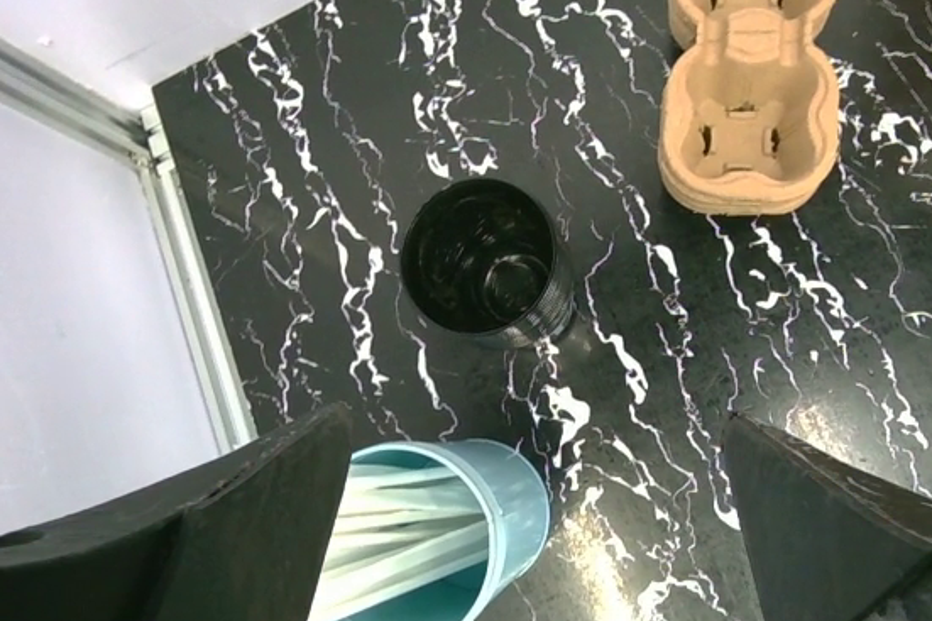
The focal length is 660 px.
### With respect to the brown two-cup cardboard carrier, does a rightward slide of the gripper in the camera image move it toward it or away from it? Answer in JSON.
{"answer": "toward it"}

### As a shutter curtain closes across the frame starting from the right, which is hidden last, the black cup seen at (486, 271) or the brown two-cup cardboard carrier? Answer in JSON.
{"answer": "the black cup"}

